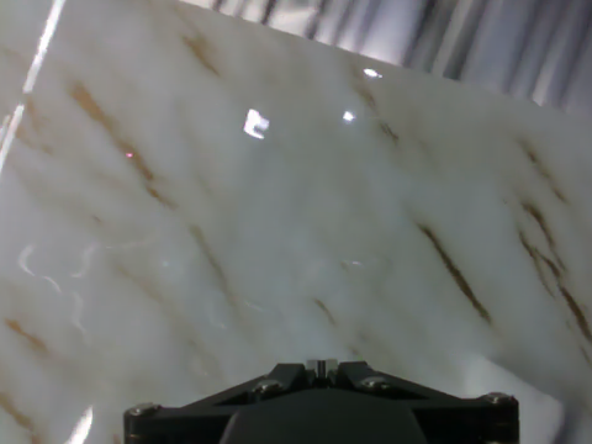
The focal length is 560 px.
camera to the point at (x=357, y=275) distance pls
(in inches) Maybe 16.5 in.
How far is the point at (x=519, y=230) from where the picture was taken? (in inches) Roughly 16.1 in.
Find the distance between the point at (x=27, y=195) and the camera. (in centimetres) Looks like 45.1 cm.
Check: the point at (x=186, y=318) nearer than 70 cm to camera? yes
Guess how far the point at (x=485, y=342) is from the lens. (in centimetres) It's roughly 40.6 cm from the lens.
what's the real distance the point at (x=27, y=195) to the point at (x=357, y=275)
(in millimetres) Somewhere around 264 mm.
